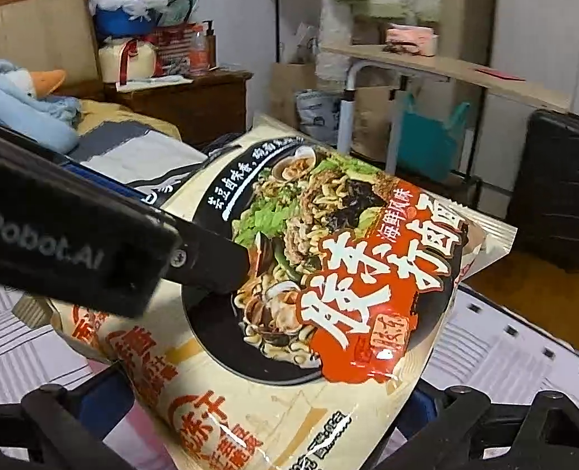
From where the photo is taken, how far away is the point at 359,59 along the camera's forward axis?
953mm

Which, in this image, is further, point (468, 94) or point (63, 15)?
point (468, 94)

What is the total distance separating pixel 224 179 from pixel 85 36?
51.28 inches

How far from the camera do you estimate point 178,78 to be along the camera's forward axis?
1220mm

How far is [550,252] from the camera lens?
4.472 ft

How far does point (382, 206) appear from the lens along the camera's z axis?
5.98 inches

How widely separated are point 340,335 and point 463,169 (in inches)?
66.37

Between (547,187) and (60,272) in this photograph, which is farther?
(547,187)

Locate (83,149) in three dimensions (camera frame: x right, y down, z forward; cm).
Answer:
(-48.8, -21.5, 90.8)

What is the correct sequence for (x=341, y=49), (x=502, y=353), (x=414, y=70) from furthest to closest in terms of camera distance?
(x=341, y=49), (x=414, y=70), (x=502, y=353)

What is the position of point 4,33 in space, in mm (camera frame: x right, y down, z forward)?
(-829, -633, 935)

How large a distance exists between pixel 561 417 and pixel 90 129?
1.137 meters

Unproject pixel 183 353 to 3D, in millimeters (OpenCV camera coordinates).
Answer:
(-32, 36, 121)

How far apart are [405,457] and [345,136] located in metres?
1.045

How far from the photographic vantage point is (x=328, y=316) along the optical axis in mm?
124

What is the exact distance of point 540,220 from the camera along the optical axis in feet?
4.424

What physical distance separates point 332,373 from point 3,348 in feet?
1.367

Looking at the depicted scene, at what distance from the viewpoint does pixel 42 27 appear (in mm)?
1016

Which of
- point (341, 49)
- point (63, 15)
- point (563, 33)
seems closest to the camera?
point (341, 49)

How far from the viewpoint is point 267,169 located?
0.552 feet

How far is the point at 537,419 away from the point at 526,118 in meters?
1.680

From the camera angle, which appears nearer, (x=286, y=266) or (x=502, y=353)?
(x=286, y=266)

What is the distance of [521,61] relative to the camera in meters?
1.320
